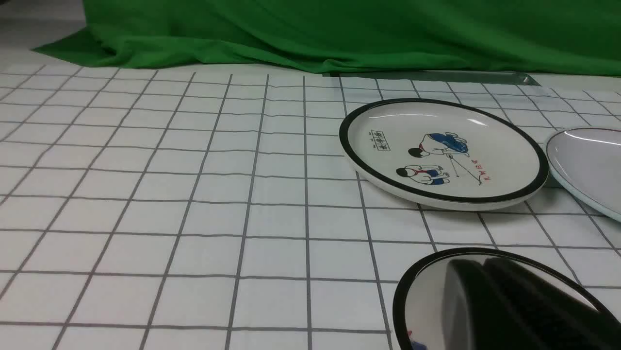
Q1. Tell me the distance from the viewpoint to the spot at <33, 220>. Give it in cm.
A1. 33.1 centimeters.

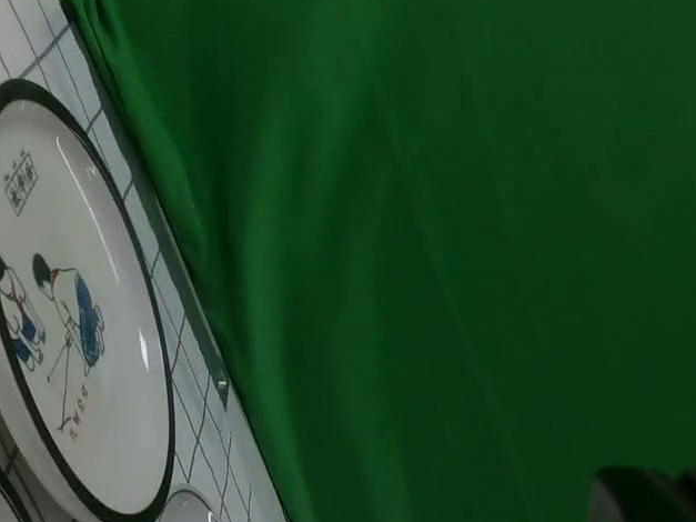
Q2. Tell me the distance from the viewpoint to the spot at <538, 209>. Give it in cm.
A2. 69.7 centimeters.

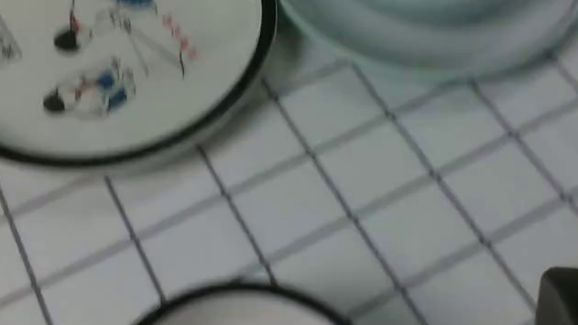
Q3. Tell me the distance from the viewpoint to the spot at <455, 166>. Give it in cm.
A3. 41.5 centimeters.

